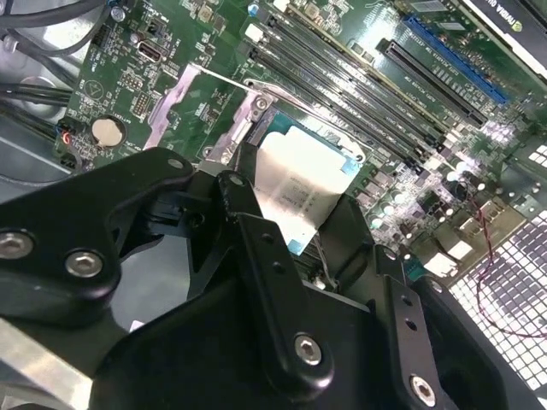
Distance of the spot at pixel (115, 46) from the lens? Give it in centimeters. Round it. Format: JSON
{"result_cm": 21}
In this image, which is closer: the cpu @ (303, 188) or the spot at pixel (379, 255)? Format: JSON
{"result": "spot at pixel (379, 255)"}
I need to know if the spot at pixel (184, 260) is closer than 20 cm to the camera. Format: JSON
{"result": false}
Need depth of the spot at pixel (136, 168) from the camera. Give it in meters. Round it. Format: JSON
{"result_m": 0.09}
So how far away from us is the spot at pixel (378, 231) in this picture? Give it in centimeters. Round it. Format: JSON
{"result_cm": 29}
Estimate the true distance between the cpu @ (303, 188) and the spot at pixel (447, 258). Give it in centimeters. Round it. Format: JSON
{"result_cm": 18}
